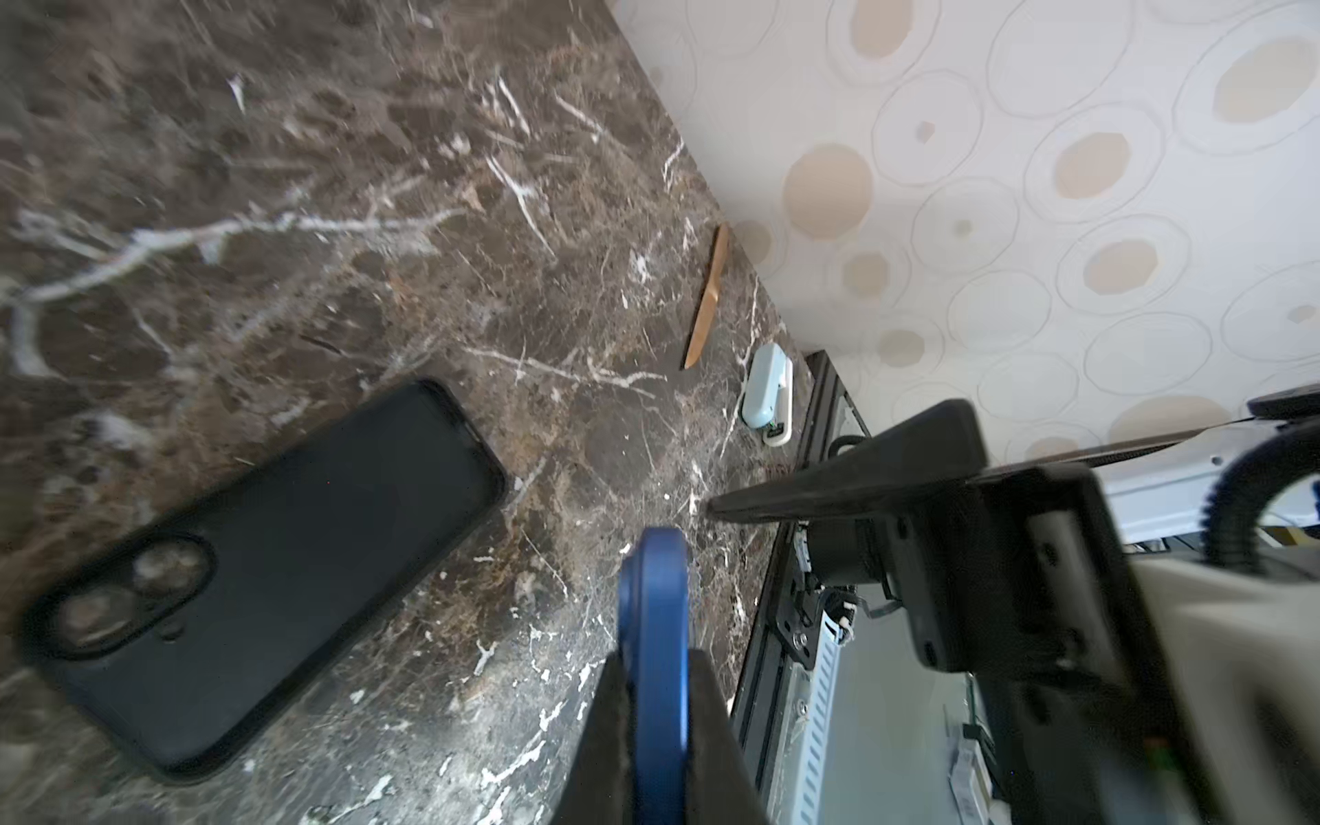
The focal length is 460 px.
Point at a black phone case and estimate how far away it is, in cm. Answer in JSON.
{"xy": [323, 534], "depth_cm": 18.8}
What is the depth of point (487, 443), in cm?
25.3
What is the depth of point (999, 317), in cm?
57.8
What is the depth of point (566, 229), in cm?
34.5
